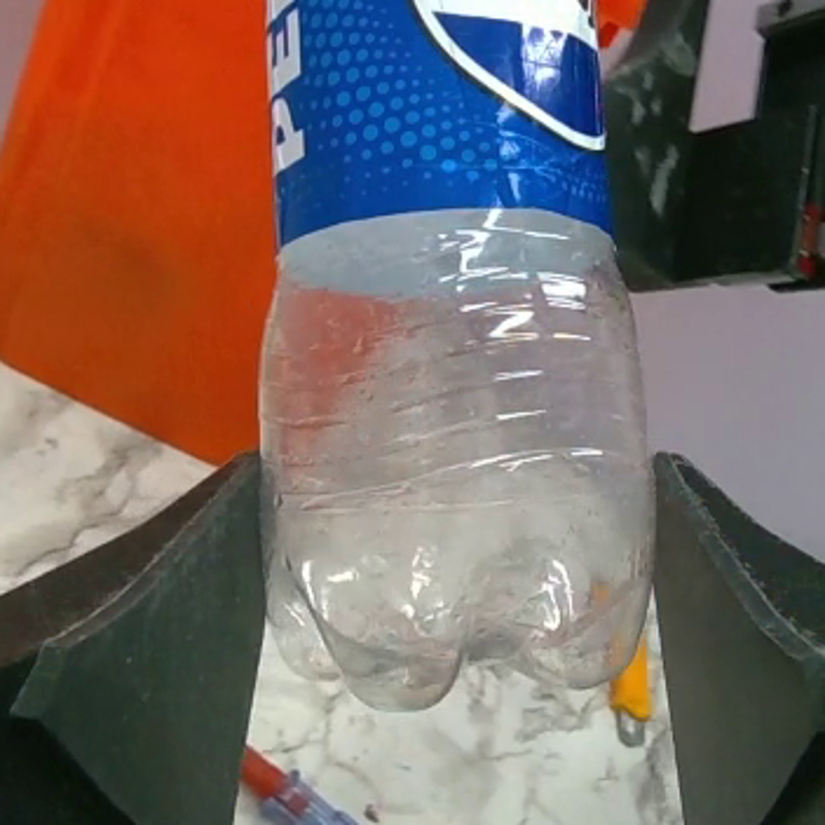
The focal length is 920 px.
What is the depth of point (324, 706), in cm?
49.2
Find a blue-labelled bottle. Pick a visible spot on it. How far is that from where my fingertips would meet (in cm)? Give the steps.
Where the fingertips would meet: pixel (463, 475), depth ≈ 14.9 cm
Blue-labelled bottle: pixel (458, 481), depth ≈ 12.0 cm
Forward = object depth - fingertip depth = 12.0 - 14.9 = -2.9 cm
Right of the fingertips ≈ 0.1 cm
Down from the fingertips ≈ -0.3 cm
Straight-line distance = √(forward² + right² + down²) = √((-2.9)² + 0.1² + (-0.3)²) = 2.9 cm
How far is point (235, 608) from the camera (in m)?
0.121
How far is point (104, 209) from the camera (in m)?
0.510
